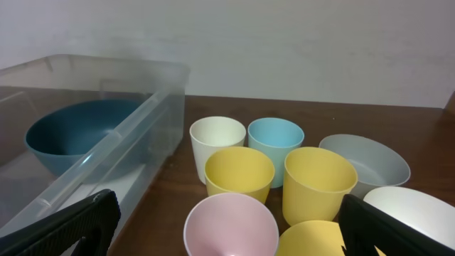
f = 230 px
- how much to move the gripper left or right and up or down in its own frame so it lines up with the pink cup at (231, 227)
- right: 0.5 centimetres, down: 11.6 centimetres
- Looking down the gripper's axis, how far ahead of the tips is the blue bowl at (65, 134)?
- approximately 24.9 centimetres
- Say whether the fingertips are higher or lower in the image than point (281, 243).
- higher
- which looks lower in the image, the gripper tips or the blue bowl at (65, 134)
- the gripper tips
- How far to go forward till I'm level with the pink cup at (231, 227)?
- approximately 9.6 centimetres
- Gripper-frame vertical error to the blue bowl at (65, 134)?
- down: 8.8 centimetres
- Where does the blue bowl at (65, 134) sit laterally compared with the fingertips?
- left: 25.2 centimetres
